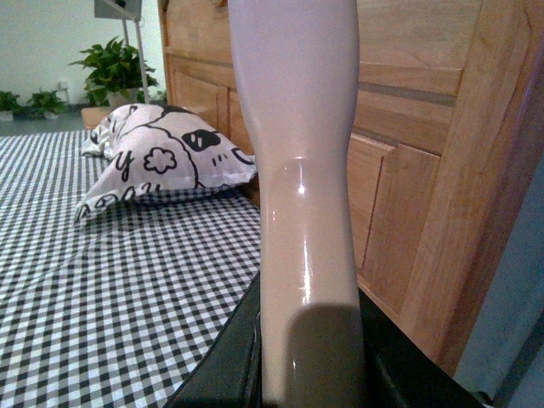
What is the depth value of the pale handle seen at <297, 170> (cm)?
8.7 cm
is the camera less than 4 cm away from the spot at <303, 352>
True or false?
False
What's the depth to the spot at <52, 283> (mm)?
538 mm
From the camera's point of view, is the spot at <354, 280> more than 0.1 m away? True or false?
False
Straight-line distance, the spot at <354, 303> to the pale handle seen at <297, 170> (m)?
0.035 m
